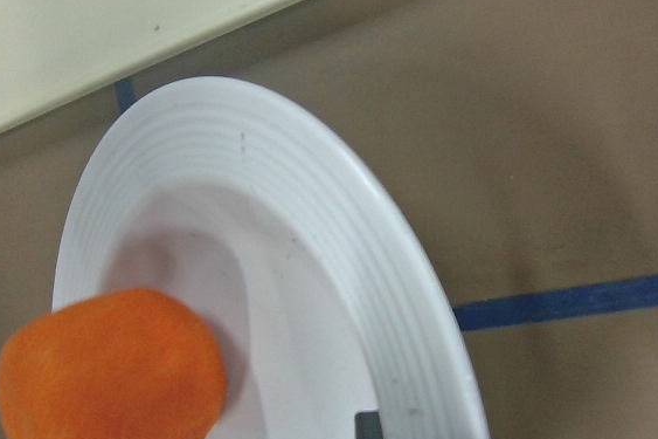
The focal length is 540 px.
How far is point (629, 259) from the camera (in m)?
0.168
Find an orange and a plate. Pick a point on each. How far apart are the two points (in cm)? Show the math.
Orange: pixel (109, 385), depth ≈ 18.8 cm
Plate: pixel (219, 198), depth ≈ 17.4 cm
Offset across the image ≈ 7.6 cm
Depth offset = 18.8 − 17.4 = 1.4 cm
Distance = √(offset across the image² + depth offset²) = √(7.6² + 1.4²) = 7.7 cm
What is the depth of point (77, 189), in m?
0.211
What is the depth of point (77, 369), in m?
0.187
